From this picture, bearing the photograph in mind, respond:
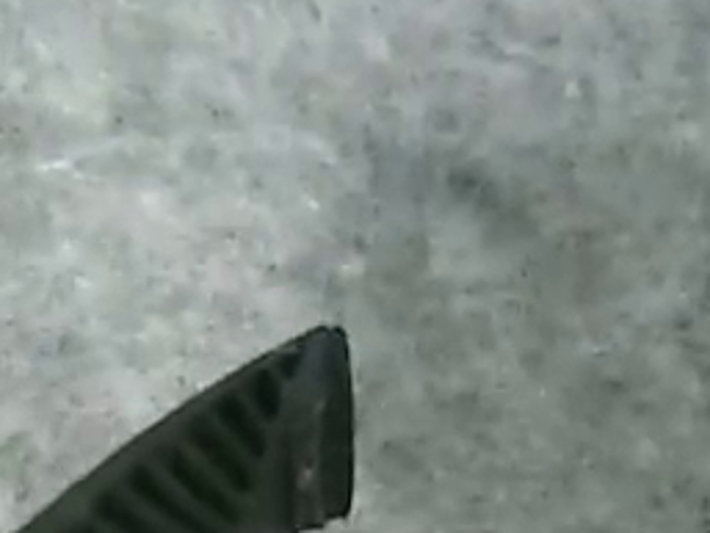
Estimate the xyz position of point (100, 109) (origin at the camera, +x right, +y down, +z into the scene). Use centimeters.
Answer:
(-2.7, -1.7, 13.5)

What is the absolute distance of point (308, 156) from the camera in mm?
135

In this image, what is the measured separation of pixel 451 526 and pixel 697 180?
0.153 feet

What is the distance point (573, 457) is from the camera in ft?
0.452

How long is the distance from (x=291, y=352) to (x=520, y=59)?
4.1 centimetres

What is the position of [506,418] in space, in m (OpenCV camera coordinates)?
(0.017, 0.017, 0.137)

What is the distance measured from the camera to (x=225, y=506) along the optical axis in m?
0.104

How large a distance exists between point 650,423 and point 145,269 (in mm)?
58

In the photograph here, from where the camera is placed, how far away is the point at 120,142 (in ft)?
0.443

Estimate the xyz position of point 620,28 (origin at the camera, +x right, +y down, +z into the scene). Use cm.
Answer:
(2.9, -2.6, 13.2)

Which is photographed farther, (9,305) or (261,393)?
(9,305)

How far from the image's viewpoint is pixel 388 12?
0.132 m

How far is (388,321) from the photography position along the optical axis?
13.7 cm

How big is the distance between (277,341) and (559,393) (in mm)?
31

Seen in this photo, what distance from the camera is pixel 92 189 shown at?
0.136 metres

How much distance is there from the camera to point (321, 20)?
0.133 metres

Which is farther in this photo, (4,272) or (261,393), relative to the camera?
(4,272)

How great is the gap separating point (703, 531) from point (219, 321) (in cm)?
5.8

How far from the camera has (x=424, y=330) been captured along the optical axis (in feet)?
0.448

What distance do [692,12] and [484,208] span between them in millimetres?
31
